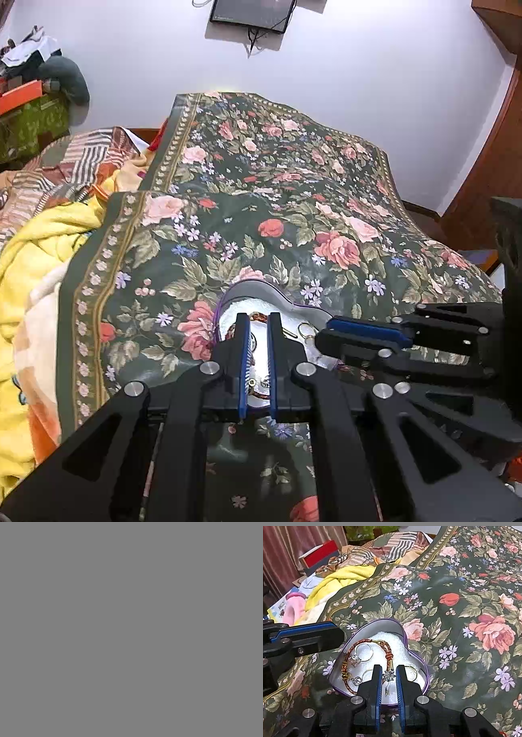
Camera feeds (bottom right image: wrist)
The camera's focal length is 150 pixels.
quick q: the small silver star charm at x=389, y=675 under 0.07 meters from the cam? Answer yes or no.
No
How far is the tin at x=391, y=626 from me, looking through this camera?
Approx. 0.181 meters
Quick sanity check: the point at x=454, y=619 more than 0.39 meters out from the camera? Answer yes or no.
No
